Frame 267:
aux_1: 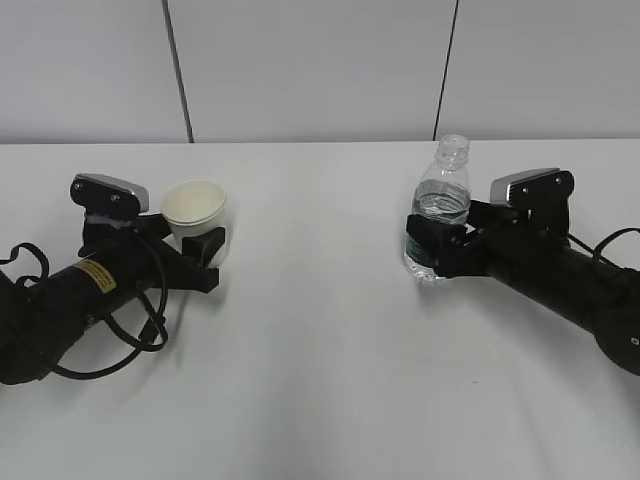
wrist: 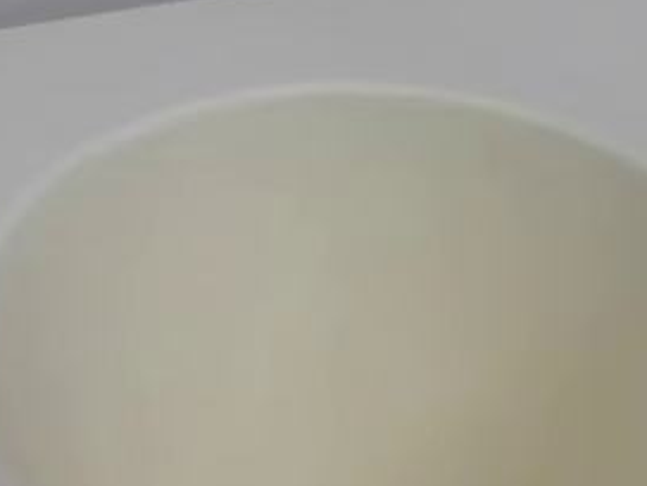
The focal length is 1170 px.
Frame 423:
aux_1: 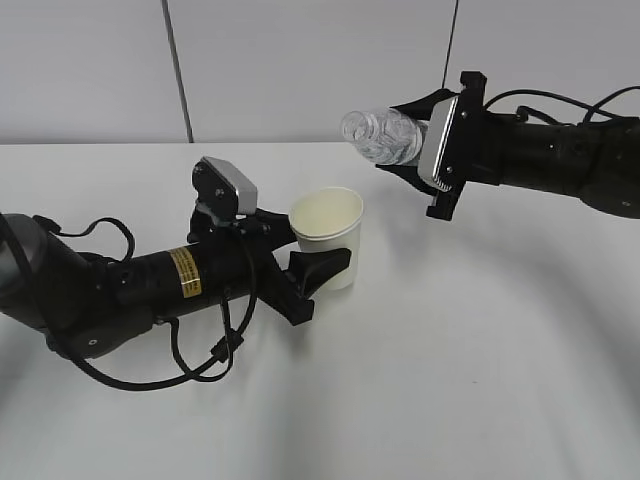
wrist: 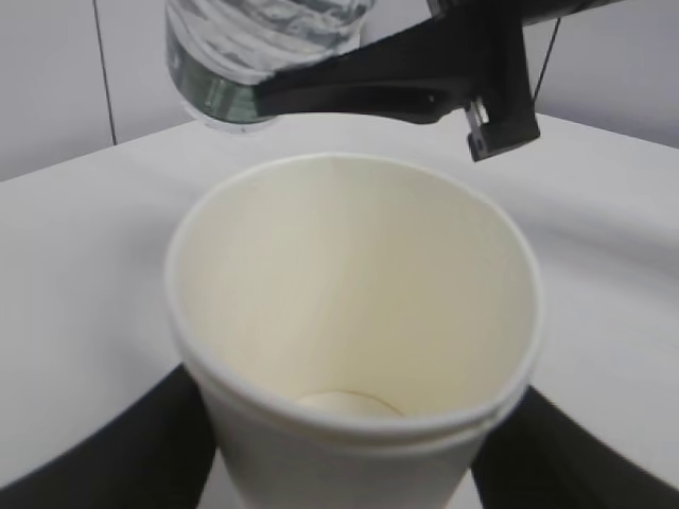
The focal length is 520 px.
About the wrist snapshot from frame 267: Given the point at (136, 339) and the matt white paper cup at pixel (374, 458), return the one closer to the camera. The point at (136, 339)
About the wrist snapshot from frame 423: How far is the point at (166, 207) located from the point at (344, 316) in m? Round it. 0.24 m
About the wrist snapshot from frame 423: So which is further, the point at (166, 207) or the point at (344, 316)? The point at (166, 207)
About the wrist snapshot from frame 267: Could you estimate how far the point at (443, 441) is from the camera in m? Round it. 0.14 m
